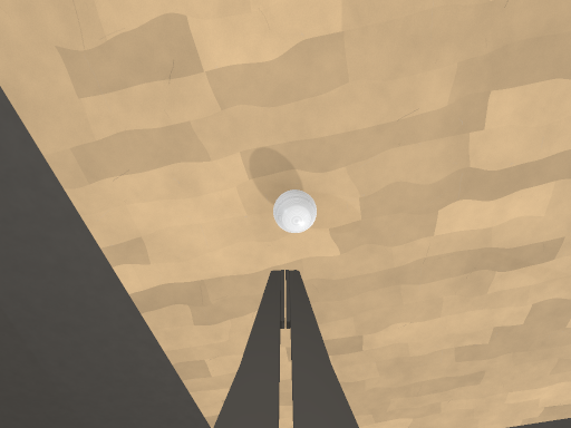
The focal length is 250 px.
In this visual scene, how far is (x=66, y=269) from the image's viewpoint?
3.449 feet

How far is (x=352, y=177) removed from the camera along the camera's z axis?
0.254 metres

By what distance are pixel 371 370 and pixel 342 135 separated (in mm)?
366

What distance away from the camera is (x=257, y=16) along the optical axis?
19.5cm

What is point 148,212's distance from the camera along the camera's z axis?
0.261m

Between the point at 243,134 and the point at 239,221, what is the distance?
92 millimetres

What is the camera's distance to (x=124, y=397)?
4.713ft

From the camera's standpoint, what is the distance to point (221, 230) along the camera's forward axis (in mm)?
274

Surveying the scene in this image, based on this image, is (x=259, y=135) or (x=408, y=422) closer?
(x=259, y=135)

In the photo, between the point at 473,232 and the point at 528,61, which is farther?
the point at 473,232

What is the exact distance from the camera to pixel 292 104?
22.3 centimetres

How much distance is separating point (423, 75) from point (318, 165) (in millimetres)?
119

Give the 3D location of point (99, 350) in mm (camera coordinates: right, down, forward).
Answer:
(-951, 700, 1266)

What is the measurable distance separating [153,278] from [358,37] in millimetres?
326

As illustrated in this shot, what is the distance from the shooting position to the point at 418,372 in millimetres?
397

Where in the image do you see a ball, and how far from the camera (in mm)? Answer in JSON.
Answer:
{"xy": [294, 211], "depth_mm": 223}

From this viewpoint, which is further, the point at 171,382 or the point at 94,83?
the point at 171,382

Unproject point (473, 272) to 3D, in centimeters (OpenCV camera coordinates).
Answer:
(23.9, 7.4, 31.4)
